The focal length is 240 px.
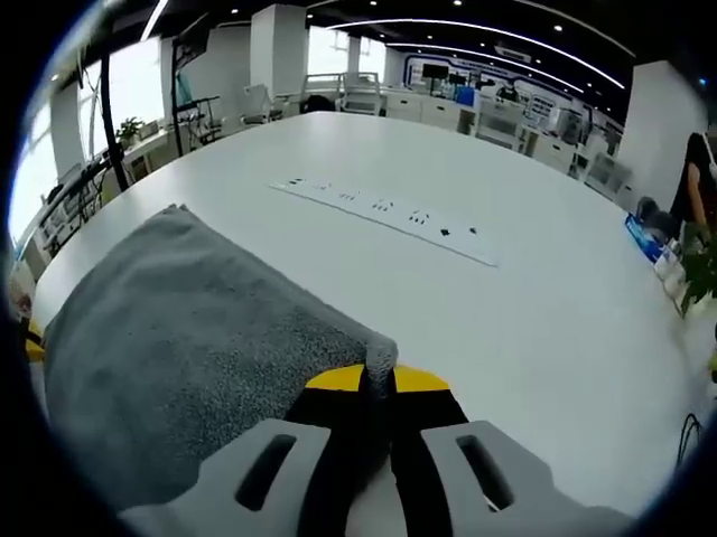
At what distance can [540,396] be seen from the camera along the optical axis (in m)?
0.108

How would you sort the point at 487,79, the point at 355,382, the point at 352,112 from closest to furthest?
the point at 355,382
the point at 352,112
the point at 487,79

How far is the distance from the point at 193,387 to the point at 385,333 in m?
0.125

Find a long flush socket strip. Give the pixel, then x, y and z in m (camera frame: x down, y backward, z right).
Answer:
(381,215), at (-0.048, -0.243, 0.011)

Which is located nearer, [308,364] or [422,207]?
[308,364]

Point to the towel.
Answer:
[168, 336]

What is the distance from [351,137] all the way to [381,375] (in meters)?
0.510

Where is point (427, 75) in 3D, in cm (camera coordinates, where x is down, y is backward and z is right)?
(-435.1, -417.1, 131.2)

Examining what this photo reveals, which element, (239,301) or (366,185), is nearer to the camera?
(239,301)

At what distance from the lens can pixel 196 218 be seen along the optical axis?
8.67 inches

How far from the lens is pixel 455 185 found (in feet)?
1.044

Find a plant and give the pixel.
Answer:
(700, 274)

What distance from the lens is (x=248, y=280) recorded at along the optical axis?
15.5 cm

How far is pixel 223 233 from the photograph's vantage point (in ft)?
0.692

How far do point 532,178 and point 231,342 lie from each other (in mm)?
579

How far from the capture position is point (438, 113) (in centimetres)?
200.2

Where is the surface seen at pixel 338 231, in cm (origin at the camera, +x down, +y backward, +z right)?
(-2.9, -22.0, -3.0)

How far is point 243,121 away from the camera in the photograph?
236.3 cm

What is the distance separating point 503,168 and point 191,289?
1.811 ft

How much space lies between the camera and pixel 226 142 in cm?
50.2
